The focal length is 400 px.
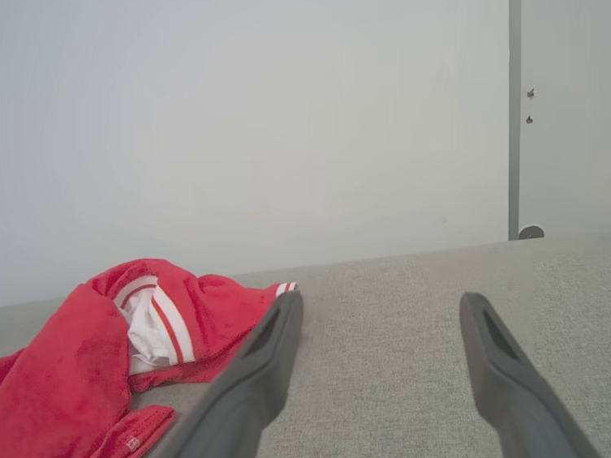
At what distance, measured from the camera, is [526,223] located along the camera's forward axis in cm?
65.1

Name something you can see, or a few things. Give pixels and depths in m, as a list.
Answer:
- thin vertical grey strip (514, 89): 0.560 m

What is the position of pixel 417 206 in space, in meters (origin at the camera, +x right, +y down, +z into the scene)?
(0.178, -0.038, 0.625)

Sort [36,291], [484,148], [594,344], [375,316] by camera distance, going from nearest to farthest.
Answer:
[594,344] → [375,316] → [484,148] → [36,291]

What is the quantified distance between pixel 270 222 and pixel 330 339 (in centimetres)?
37.9

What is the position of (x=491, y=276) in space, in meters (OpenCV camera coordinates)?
(0.174, 0.043, 0.351)

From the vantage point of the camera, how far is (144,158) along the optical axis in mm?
668

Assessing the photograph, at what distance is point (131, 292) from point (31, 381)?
96mm

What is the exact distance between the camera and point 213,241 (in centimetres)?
70.2

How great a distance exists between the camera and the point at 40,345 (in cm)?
29.5

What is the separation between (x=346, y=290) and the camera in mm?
385

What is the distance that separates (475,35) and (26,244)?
789mm

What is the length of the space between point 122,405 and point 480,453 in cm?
23.3

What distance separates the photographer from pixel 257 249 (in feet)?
2.281

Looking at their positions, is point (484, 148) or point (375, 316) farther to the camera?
point (484, 148)

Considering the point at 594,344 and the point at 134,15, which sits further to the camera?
the point at 134,15

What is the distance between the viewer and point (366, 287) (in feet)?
1.253

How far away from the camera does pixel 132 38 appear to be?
60.8cm
